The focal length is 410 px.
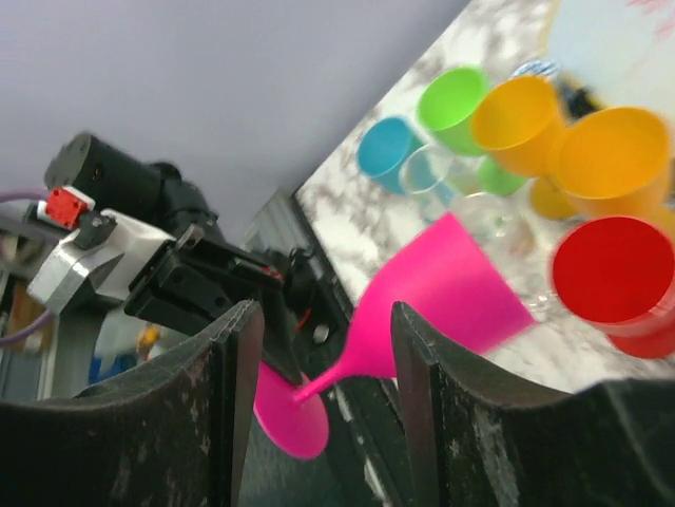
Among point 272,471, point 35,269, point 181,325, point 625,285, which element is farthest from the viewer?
point 35,269

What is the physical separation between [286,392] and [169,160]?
639 mm

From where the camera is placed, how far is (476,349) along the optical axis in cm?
22.4

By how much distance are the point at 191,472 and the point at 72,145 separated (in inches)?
12.65

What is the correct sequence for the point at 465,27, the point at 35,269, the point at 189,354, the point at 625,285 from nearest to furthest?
the point at 189,354 < the point at 625,285 < the point at 465,27 < the point at 35,269

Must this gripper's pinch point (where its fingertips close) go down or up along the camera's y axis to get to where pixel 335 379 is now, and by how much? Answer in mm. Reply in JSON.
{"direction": "down", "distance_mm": 62}

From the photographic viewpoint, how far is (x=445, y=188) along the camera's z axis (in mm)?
417

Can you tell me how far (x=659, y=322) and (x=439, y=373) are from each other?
30.0 centimetres

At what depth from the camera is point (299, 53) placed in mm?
743

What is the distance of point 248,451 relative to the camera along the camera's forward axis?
0.692 meters

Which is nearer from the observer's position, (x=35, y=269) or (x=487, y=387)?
(x=487, y=387)

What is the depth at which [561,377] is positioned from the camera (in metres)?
0.437

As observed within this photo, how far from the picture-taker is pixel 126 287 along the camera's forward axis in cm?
27.6

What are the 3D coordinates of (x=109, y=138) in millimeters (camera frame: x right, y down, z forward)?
(-406, -206, 718)

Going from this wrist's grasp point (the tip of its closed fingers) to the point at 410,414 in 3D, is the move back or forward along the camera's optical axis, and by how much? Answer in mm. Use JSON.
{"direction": "back", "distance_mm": 51}

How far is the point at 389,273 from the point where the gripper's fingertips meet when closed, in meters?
0.103

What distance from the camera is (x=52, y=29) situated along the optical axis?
1.941 feet

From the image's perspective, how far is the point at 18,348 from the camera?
6.838ft

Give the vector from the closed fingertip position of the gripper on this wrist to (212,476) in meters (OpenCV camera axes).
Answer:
(-0.022, 0.028, -0.061)

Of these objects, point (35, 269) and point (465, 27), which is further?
point (35, 269)

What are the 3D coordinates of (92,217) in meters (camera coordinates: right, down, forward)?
(-0.144, -0.023, 0.237)

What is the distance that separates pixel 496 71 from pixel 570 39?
142mm

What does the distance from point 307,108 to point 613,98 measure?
1.723 ft

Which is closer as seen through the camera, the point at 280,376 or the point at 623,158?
the point at 280,376

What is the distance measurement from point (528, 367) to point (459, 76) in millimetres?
341

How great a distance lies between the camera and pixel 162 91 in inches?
27.62

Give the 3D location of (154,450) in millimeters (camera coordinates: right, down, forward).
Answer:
(-28, 29, 62)
